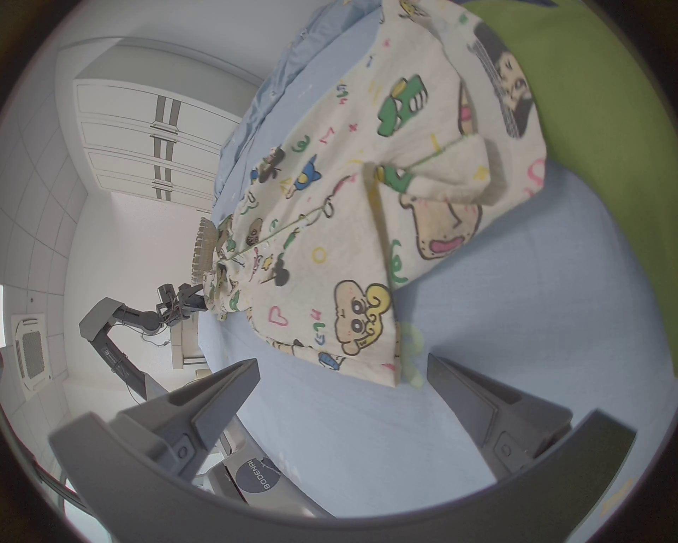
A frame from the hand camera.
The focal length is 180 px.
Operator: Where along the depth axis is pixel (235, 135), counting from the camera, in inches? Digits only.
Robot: 26.2
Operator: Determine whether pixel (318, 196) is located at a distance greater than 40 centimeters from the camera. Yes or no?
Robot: no
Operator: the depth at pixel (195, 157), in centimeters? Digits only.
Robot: 116.4
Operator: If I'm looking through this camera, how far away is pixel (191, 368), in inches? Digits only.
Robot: 92.9
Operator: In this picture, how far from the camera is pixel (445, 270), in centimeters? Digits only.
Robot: 8.7
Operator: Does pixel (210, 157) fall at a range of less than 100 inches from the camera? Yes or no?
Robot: yes
